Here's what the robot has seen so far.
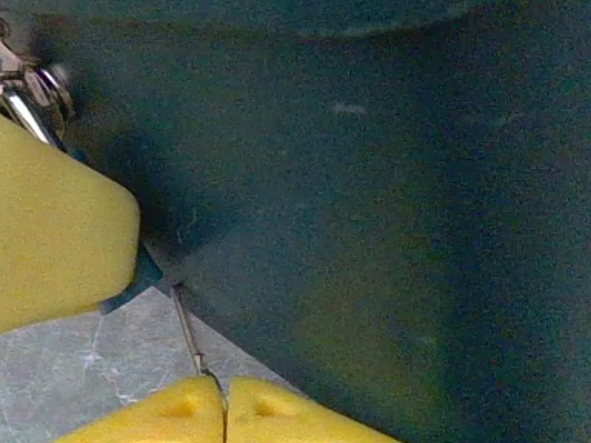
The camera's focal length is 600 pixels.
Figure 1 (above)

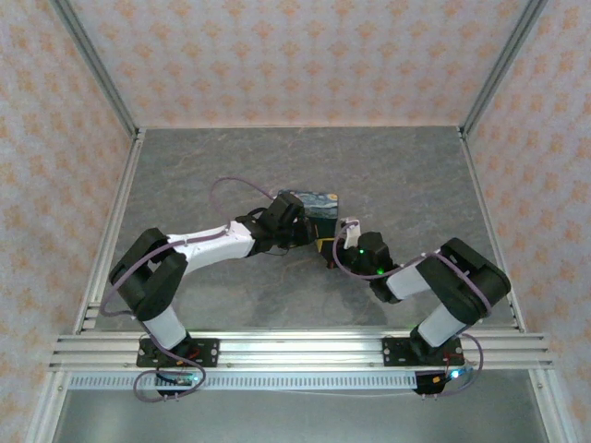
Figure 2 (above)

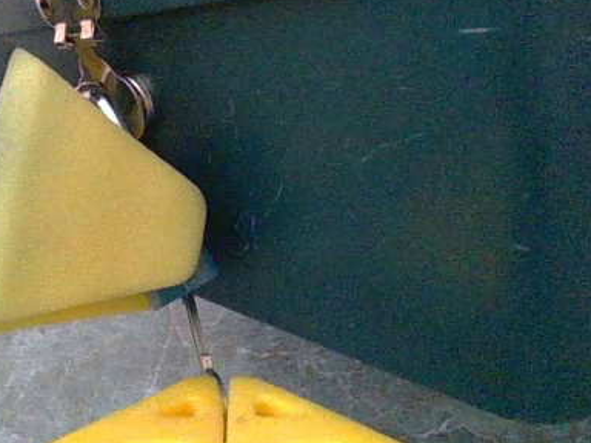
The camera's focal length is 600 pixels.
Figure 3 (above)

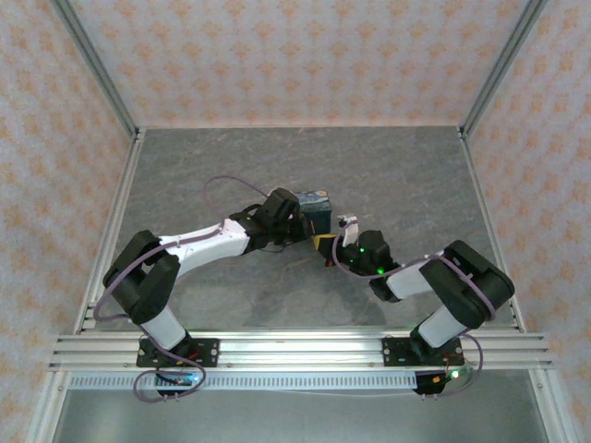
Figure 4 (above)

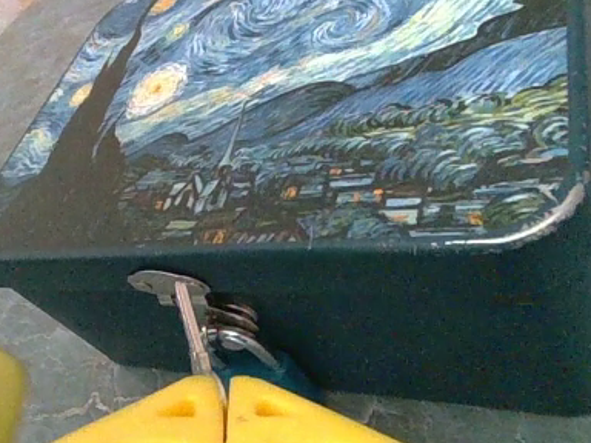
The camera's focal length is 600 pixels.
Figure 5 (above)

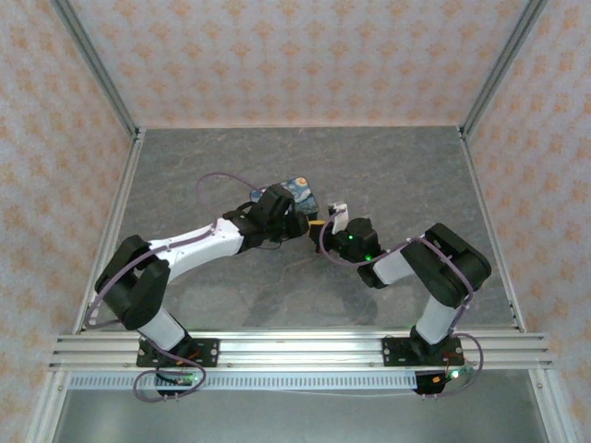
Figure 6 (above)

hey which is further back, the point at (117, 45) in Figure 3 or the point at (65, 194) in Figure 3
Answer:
Between the point at (117, 45) in Figure 3 and the point at (65, 194) in Figure 3, the one lying at greater depth is the point at (117, 45) in Figure 3.
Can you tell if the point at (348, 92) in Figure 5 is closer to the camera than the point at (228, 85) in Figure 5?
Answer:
yes
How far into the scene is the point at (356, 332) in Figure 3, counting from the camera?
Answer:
From where the picture was taken, the point at (356, 332) in Figure 3 is about 9.6 cm away.
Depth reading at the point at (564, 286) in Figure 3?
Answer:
The picture puts the point at (564, 286) in Figure 3 at a depth of 7.4 cm.
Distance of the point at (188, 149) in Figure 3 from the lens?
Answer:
The picture puts the point at (188, 149) in Figure 3 at a depth of 10.2 cm.
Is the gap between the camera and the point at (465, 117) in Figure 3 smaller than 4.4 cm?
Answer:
no
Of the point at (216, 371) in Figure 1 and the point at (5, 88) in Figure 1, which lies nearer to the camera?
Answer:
The nearer to the camera, of the point at (216, 371) in Figure 1 and the point at (5, 88) in Figure 1, is the point at (5, 88) in Figure 1.
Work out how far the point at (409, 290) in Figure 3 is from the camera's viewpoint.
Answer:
The point at (409, 290) in Figure 3 has a depth from the camera of 8.5 cm.
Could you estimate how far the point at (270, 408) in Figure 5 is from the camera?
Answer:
The point at (270, 408) in Figure 5 lies at roughly 8.4 cm from the camera.
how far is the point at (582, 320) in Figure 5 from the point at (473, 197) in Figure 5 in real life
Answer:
As the crow flies, the point at (473, 197) in Figure 5 to the point at (582, 320) in Figure 5 is 3.6 cm.
